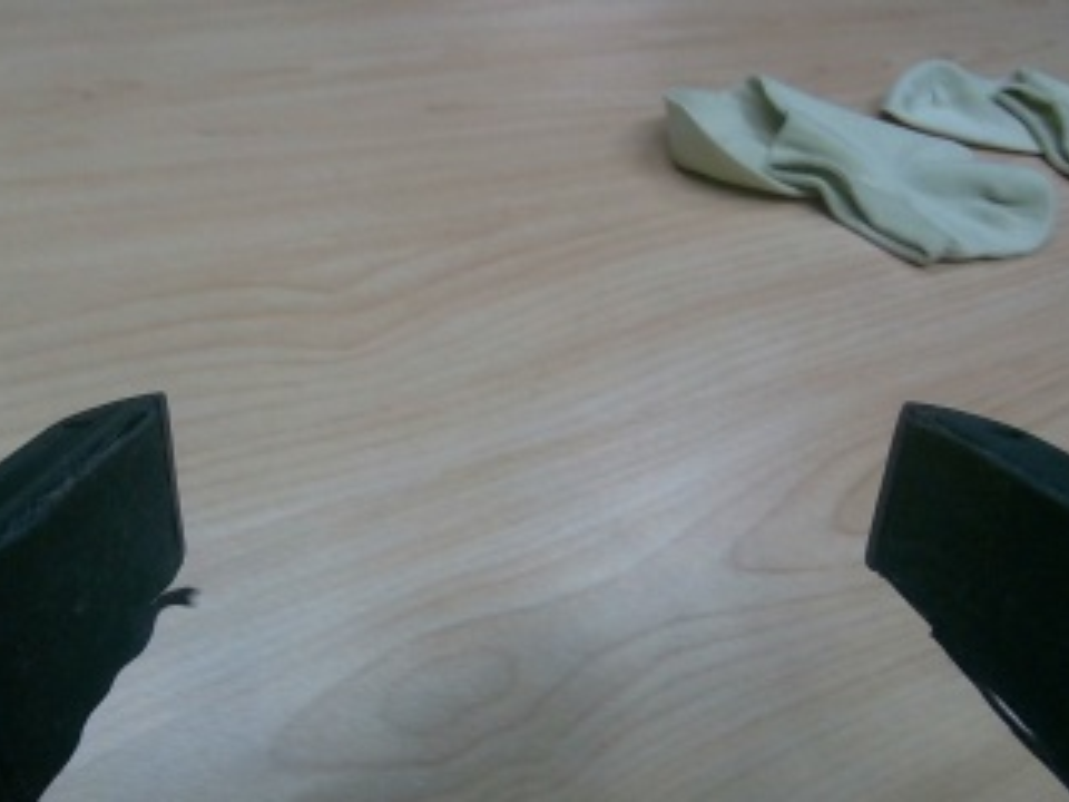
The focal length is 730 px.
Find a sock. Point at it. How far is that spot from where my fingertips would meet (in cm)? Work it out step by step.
Where the fingertips would meet: pixel (519, 449), depth ≈ 11.4 cm
Sock: pixel (943, 208), depth ≈ 25.9 cm
Forward = object depth - fingertip depth = 25.9 - 11.4 = 14.5 cm
Right of the fingertips ≈ 16.5 cm
Down from the fingertips ≈ -7.7 cm
Straight-line distance = √(forward² + right² + down²) = √(14.5² + 16.5² + (-7.7)²) = 23.3 cm
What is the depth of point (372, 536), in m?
0.153
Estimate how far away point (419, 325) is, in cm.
20.3
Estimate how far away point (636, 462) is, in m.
0.173
